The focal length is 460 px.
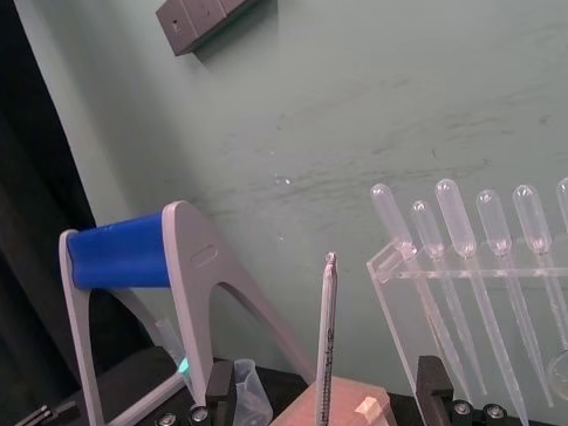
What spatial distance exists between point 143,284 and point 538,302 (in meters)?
0.477

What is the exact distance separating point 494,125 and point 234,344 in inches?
36.44

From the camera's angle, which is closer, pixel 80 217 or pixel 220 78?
pixel 220 78

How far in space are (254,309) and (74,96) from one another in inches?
42.55

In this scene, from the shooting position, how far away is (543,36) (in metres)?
0.479

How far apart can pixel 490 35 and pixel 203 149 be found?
62.1 cm

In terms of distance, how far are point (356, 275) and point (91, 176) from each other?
3.150ft

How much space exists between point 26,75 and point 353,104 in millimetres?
908

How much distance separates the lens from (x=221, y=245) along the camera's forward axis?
1.391ft

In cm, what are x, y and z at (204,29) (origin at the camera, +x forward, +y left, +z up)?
(77.7, 13.3, 30.8)

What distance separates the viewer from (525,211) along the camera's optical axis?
26.1 centimetres

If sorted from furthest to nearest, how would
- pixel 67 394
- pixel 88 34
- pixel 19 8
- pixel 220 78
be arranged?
1. pixel 19 8
2. pixel 88 34
3. pixel 67 394
4. pixel 220 78

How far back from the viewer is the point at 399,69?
1.994 feet

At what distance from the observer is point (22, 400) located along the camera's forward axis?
1058mm

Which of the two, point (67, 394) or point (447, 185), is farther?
point (67, 394)

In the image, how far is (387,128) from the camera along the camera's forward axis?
0.658 metres

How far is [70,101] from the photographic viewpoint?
1296 millimetres

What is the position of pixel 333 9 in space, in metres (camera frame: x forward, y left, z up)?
(0.640, -0.069, 0.284)

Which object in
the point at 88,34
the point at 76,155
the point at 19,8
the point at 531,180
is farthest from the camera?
the point at 76,155

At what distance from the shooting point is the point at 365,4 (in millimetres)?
603

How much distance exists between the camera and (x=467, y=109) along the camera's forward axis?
567 millimetres

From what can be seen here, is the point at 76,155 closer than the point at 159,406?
No

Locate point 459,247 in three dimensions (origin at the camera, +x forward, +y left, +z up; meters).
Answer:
(0.301, -0.116, -0.023)
